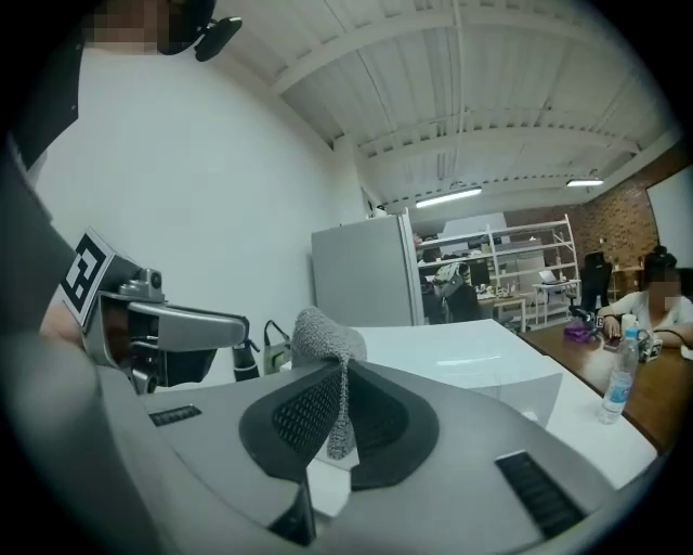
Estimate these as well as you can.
Find the depth of pixel <355, 166>. [feet] 5.3 ft
Find the depth of pixel <414, 127>. [feet] 5.2 ft
Find the depth of pixel <437, 305>. [feet] 6.8 ft
Find the depth of pixel <271, 244>. [feet] 2.8 ft
Find the depth of pixel <355, 191>. [feet] 5.3 ft
Find the depth of pixel <293, 306>. [feet] 3.1 ft
